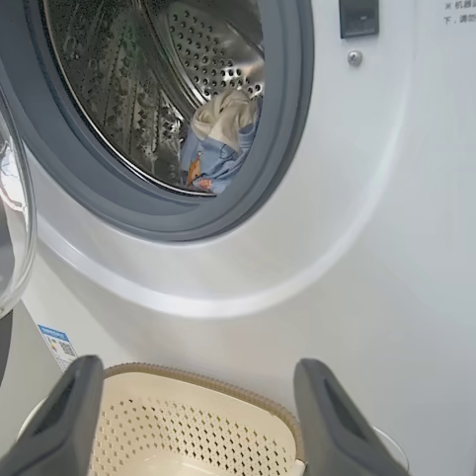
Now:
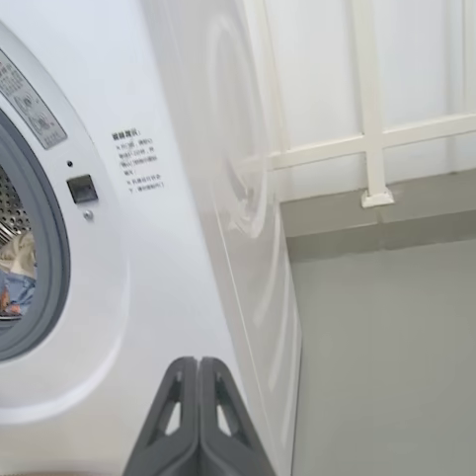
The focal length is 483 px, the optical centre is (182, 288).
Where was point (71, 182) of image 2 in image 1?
[346, 3]
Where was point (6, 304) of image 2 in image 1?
[195, 176]
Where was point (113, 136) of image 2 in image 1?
out of view
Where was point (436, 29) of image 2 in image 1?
out of view
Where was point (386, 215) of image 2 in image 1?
out of view
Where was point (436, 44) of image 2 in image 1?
out of view
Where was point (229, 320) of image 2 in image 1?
out of view
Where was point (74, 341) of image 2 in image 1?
[277, 234]
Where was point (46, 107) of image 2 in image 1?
out of view
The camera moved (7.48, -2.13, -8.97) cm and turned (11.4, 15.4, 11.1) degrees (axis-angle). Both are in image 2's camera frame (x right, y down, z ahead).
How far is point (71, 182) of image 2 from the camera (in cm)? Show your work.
Same point in image 1: (346, 3)
Lens distortion: small
Corrected for the turn = (346, 3) rotated by (-11.4, -15.4, -11.1) degrees = (161, 117)
Disparity in x = 161 − 71 = 90 px
Pixels from centre = 161 − 182 = -21 px
Depth = (focal length × move right − pixels from centre × move ahead) ÷ disparity = (483 × 7.48 − (-21) × (-8.97)) ÷ 90 = (3612.84 − 188.37) ÷ 90 = 3424.47 ÷ 90 = 38.0 cm
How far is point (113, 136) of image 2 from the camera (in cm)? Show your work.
Same point in image 1: out of view, so can't triangulate
Depth by eye ≈ 34.3 cm
